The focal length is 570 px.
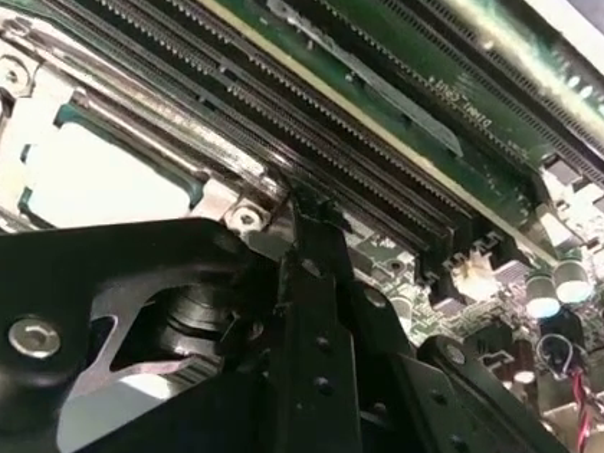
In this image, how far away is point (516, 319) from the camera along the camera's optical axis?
0.175 metres

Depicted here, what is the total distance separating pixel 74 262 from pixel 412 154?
76 mm

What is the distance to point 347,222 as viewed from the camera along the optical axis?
0.157 meters

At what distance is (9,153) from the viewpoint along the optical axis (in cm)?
15.4

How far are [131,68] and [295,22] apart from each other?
4.3 cm

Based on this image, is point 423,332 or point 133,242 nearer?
point 133,242

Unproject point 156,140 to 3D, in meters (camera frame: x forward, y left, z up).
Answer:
(0.146, 0.038, 0.022)

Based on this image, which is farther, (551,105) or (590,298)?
(590,298)

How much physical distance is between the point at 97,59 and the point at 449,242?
0.098 m

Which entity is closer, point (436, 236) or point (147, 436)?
point (147, 436)

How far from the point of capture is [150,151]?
14.8 centimetres

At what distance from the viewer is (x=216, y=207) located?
156mm

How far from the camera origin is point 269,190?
15.3 cm

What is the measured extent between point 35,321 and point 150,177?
0.277ft

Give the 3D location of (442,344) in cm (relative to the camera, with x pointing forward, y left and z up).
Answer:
(11.8, -2.9, -2.4)

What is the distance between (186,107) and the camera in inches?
5.50

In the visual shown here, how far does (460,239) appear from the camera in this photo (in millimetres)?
146
